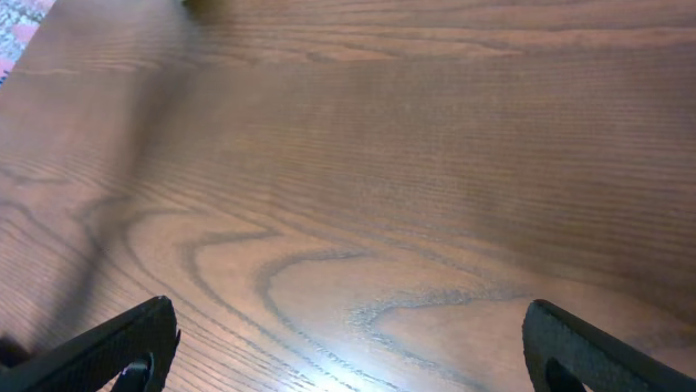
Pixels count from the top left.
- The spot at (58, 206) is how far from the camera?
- 0.465 metres.
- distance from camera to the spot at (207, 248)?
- 0.333 metres.
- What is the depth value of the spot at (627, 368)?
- 0.060 metres.
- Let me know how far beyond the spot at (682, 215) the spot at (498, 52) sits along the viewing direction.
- 0.082 metres.
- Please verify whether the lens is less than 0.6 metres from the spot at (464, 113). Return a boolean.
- True
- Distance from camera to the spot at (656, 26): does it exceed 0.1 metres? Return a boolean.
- True
